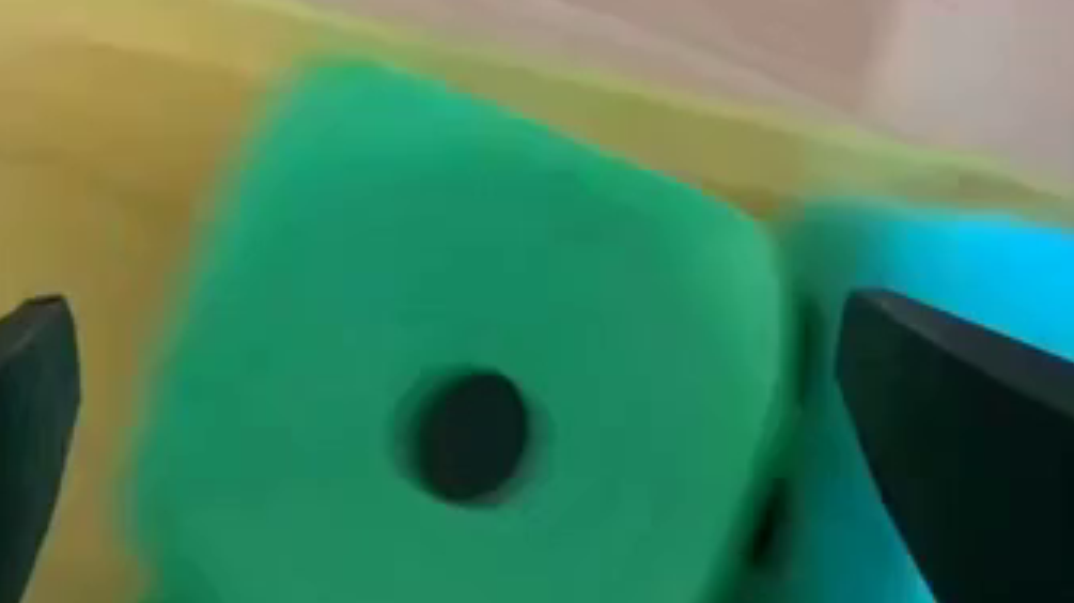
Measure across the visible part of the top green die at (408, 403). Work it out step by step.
Actual size ~ 7.6 cm
Edges: (182, 311), (740, 540)
Apparent size = sqrt((740 - 182)**2 + (540 - 311)**2) = 603 px
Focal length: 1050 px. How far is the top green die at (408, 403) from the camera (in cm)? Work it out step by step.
Depth = focal length * actual size / apparent size = 1050 * 7.6 / 603 = 13.2 cm
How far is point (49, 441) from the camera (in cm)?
9.8
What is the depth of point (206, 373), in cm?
13.2
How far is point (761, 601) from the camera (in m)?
0.151
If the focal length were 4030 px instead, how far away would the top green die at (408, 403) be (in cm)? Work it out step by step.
Depth = focal length * actual size / apparent size = 4030 * 7.6 / 603 = 50.8 cm
